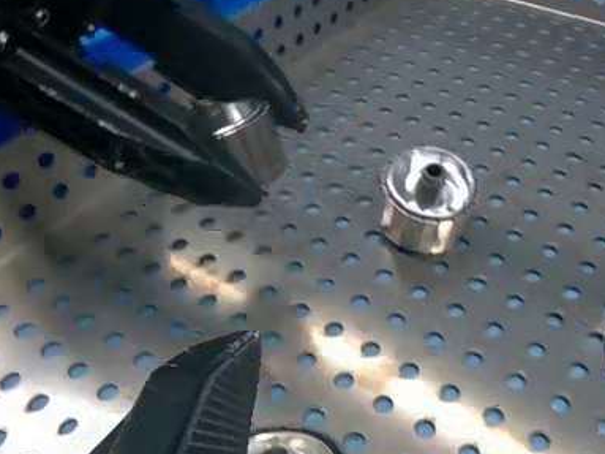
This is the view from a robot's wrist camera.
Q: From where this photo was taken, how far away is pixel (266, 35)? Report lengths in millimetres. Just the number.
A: 341
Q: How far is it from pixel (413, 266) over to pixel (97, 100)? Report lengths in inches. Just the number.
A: 5.1
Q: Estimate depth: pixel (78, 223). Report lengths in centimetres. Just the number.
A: 27.3
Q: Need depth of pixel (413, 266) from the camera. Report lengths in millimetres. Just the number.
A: 243
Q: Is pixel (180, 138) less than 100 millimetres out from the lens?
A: no
